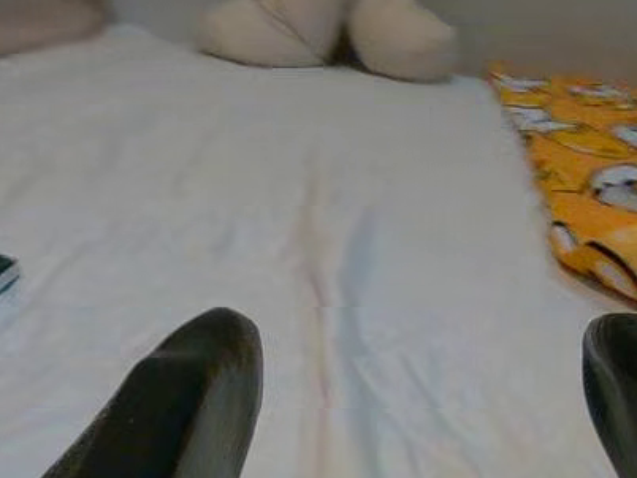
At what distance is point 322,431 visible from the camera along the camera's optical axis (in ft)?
1.00

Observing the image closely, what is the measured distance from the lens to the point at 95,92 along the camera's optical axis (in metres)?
0.88

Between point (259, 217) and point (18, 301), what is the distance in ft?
0.67

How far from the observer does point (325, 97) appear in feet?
3.06

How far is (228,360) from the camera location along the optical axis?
0.09 metres

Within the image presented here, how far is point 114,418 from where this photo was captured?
0.07 meters

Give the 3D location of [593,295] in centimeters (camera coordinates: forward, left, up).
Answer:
(45.4, -20.2, -4.2)

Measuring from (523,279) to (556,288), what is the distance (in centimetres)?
2.5

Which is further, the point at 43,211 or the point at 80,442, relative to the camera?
the point at 43,211

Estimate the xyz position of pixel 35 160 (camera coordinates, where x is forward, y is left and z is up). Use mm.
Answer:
(617, 258, 71)

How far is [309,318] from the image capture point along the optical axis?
1.308 feet

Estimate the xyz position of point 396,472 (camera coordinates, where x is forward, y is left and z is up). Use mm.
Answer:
(283, -35, -106)

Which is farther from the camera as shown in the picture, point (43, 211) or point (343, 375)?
point (43, 211)

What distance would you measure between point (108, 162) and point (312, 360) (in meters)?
0.36

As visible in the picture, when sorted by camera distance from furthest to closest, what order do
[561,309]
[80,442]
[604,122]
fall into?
1. [604,122]
2. [561,309]
3. [80,442]

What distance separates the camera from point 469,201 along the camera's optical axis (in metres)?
0.61

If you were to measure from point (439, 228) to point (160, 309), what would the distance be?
255 mm

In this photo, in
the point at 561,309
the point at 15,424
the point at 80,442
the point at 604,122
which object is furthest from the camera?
the point at 604,122

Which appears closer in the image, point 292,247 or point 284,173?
point 292,247

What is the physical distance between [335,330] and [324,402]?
7.0 centimetres

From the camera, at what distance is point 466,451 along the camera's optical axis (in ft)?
0.98

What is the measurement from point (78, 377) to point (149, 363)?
276 millimetres

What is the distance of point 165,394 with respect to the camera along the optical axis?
0.07 meters
